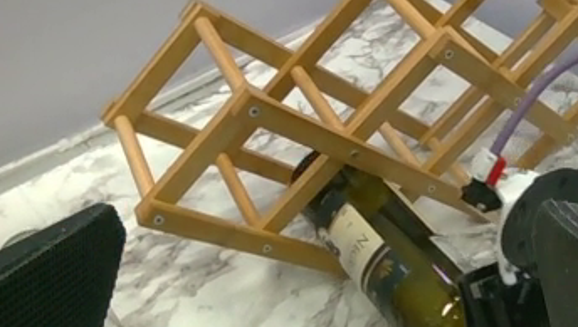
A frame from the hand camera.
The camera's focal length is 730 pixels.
Along the viewing direction, how far away is the spot at (555, 134)?
1) 0.17 metres
2) 0.64 metres
3) 0.33 metres
4) 1.24 metres
=> 2) 0.64 metres
How much larger is the depth of the spot at (274, 233) than that of the spot at (575, 269)?
1) 0.99 metres
2) 0.47 metres
3) 0.22 metres
4) 0.10 metres
=> 2) 0.47 metres
What depth does the camera see the spot at (71, 225) at?
1) 0.50 metres
2) 0.13 metres
3) 0.26 metres
4) 0.97 metres
=> 2) 0.13 metres
